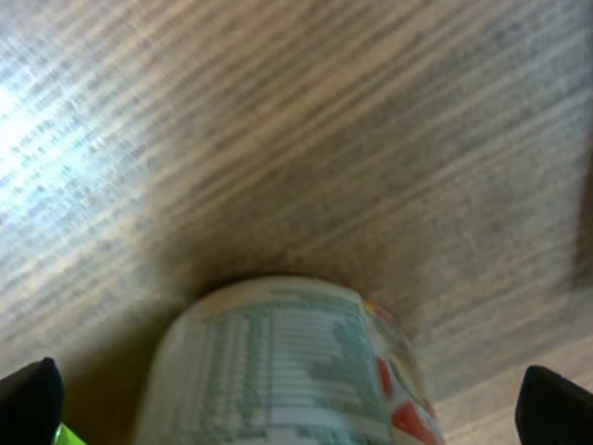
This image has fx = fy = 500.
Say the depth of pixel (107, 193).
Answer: 11.0cm
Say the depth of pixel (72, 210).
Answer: 11.2cm
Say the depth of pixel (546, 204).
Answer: 11.3cm
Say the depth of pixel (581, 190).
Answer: 11.2cm
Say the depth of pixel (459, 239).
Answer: 11.7cm
